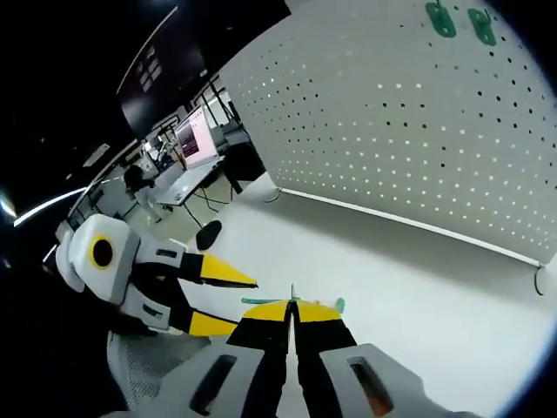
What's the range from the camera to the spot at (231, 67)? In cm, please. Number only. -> 29.0
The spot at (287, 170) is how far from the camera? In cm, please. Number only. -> 43.7
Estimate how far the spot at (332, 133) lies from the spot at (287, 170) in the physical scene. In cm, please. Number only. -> 18.0
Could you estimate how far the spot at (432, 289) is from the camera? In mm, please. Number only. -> 183
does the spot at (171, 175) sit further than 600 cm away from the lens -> nope
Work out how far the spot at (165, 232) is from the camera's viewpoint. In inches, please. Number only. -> 107.5
